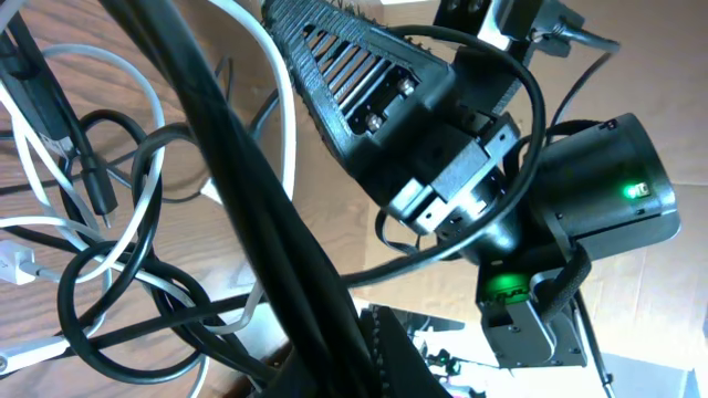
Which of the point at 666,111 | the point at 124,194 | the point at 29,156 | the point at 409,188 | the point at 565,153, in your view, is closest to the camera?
the point at 409,188

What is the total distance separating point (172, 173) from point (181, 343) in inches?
7.66

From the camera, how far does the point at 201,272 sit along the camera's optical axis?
1.396ft

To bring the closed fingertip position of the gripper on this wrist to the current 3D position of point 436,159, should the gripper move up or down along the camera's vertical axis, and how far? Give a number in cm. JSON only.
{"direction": "up", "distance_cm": 5.1}

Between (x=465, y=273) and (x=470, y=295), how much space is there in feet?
0.198

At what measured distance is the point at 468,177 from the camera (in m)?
0.156

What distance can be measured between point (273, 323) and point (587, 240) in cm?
51.3

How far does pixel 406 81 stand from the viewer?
0.158 m

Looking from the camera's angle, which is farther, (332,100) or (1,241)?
(1,241)

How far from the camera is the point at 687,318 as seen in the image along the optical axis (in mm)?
780

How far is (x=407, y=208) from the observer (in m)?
0.156

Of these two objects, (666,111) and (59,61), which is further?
(666,111)

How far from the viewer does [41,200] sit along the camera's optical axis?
0.240 m

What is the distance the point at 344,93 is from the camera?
0.155 meters

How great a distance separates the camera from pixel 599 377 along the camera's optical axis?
0.271 m

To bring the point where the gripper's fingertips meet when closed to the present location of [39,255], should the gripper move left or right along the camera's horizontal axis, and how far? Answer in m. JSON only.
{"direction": "left", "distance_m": 0.235}

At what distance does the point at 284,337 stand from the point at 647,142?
0.600 metres

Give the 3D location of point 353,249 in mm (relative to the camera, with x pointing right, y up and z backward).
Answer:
(-9, -130, -941)

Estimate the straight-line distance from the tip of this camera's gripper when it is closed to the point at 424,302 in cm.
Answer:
95.4

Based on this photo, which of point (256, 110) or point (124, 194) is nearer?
point (124, 194)

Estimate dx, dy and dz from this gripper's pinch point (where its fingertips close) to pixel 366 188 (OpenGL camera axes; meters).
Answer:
(0.006, 0.039, -0.069)

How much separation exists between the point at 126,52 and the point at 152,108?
5.1 cm

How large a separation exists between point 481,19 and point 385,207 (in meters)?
0.104

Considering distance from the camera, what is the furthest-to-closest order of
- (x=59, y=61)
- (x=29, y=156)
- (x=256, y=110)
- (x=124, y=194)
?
(x=256, y=110) > (x=124, y=194) > (x=59, y=61) > (x=29, y=156)

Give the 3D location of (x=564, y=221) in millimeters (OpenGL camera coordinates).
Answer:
(114, -12, -197)

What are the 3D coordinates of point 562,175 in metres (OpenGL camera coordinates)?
(0.111, 0.013, -0.193)

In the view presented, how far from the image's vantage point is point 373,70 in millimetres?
155
